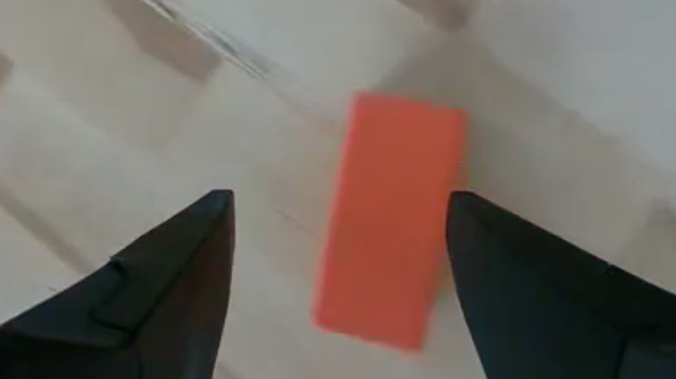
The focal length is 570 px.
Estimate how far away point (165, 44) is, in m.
0.185
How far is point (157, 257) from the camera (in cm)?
7.6
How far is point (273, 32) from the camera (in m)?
0.177
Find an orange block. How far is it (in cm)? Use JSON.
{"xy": [388, 218], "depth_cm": 14.0}
